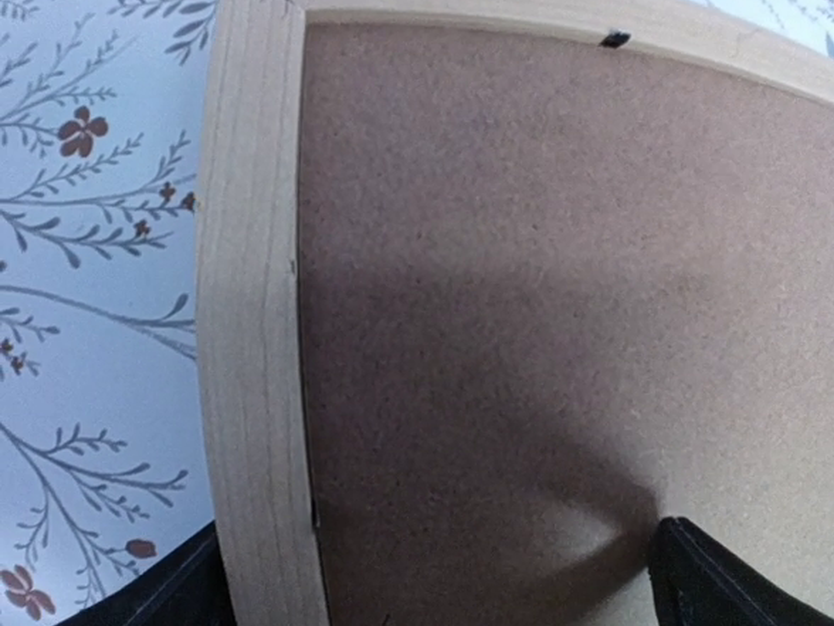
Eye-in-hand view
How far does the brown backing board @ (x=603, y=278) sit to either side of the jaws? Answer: 3 cm to the right.
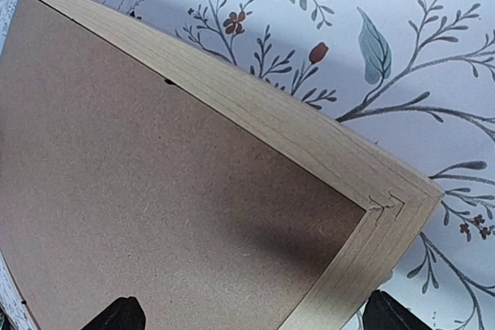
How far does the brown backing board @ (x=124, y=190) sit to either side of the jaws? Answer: 7 cm to the left.
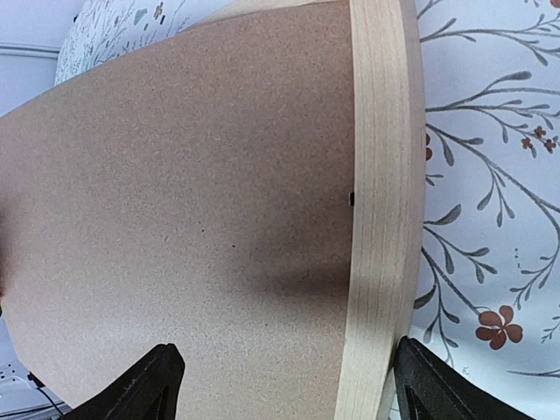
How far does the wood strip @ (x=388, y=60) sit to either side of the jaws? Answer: 3 cm to the right.
